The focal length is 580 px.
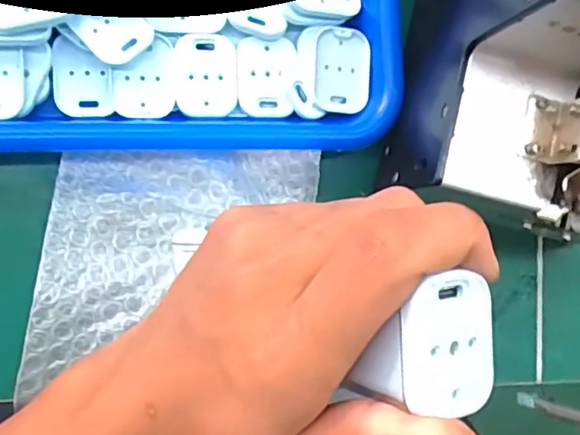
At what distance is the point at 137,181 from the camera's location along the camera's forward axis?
10.80 inches

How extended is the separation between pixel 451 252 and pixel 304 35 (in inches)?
6.67

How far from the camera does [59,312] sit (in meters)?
0.254

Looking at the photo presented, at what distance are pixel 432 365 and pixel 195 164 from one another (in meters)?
0.161

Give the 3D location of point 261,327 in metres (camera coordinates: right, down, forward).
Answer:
(-0.008, 0.029, 0.155)

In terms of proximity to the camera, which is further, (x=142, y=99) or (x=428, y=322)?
(x=142, y=99)

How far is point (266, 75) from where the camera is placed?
27.7cm

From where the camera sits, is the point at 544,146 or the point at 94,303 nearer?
the point at 544,146

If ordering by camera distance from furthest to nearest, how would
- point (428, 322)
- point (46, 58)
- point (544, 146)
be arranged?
point (46, 58)
point (544, 146)
point (428, 322)

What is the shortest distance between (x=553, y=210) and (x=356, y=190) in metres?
0.096

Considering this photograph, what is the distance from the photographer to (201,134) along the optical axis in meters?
0.273

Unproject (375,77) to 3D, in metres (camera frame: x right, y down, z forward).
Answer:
(0.041, -0.068, 0.281)

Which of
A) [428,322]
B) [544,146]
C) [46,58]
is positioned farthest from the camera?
[46,58]

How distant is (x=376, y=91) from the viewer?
0.918ft

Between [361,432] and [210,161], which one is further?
[210,161]

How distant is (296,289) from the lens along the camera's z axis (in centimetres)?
15.6

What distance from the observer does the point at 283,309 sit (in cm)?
15.4

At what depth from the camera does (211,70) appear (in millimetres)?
272

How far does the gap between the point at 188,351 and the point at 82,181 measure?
127mm

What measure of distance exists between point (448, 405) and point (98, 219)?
0.179 metres

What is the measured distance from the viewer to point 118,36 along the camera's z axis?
0.258 m

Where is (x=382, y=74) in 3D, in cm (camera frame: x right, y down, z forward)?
(4.4, -6.9, 27.9)

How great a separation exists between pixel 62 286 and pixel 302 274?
0.144m
